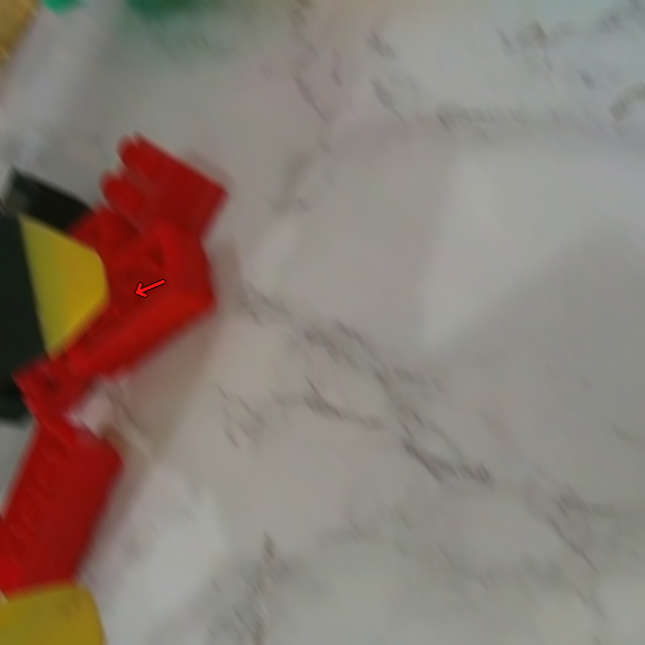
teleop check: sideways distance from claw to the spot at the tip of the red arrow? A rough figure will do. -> left: 10 centimeters
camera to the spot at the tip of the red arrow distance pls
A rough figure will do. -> approximately 24 centimeters
